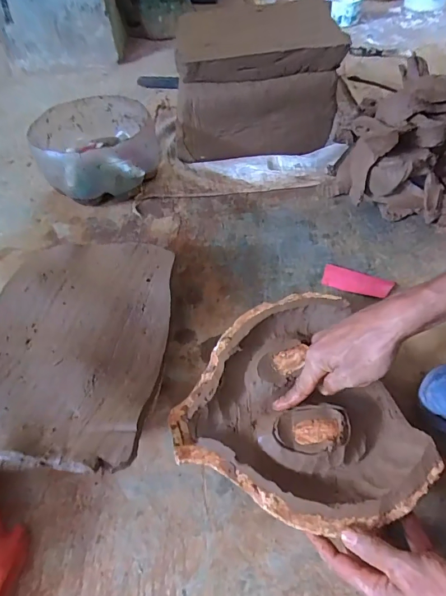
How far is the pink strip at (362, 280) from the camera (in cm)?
61.0
